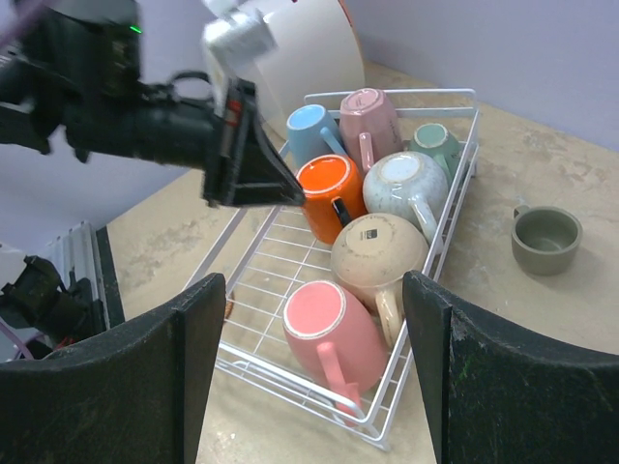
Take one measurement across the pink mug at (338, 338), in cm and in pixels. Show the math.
Physical size: about 7.1 cm
Edge pixels: (305, 368), (368, 313)
Apparent size = sqrt((368 - 305)^2 + (368 - 313)^2) = 84 px
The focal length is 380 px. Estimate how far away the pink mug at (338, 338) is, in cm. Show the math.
Depth = focal length * physical size / apparent size = 380 * 7.1 / 84 = 32.1 cm
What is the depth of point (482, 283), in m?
0.445
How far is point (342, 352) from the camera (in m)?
0.306
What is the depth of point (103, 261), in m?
0.735
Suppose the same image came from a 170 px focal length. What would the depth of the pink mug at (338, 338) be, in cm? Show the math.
Depth = focal length * physical size / apparent size = 170 * 7.1 / 84 = 14.4 cm
